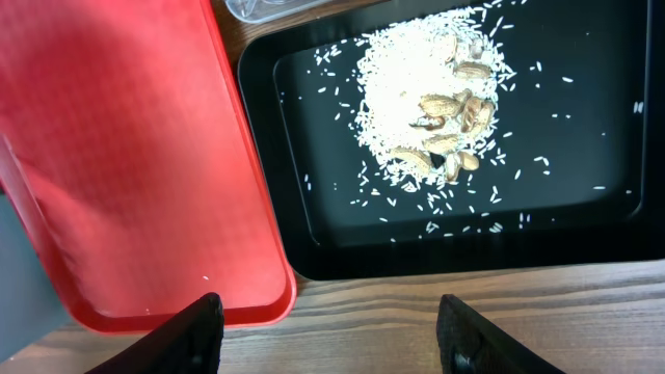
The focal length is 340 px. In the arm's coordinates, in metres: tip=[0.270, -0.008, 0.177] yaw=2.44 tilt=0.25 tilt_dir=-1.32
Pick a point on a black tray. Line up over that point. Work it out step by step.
Black tray: pixel (601, 230)
Going straight down, the gripper lands at: (377, 166)
Offset right in the image ≈ 0.164 m
Offset up in the image ≈ -0.037 m
Image right, in the arm's axes = (cos(yaw), sin(yaw)) = (cos(2.44), sin(2.44)) = (-0.764, 0.645)
Image up, in the arm's axes = (-sin(yaw), cos(yaw)) = (-0.645, -0.764)
Move = offset right × image right + offset up × image up = 0.164 × (-0.764, 0.645) + (-0.037) × (-0.645, -0.764) = (-0.101, 0.134) m
New position = tip + move = (0.270, -0.008) + (-0.101, 0.134) = (0.169, 0.126) m
Length of the move = √((-0.101)² + 0.134²) = 0.168 m
Lined up to begin with (within 0.02 m)? 0.168 ≥ 0.02, so no
